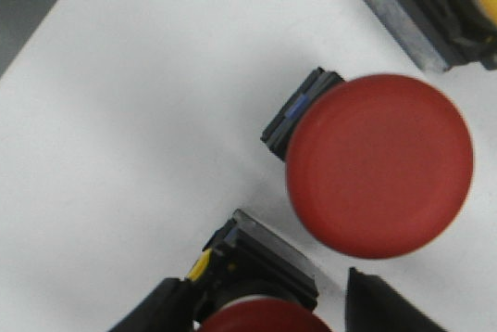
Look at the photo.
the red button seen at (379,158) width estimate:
0.038 meters
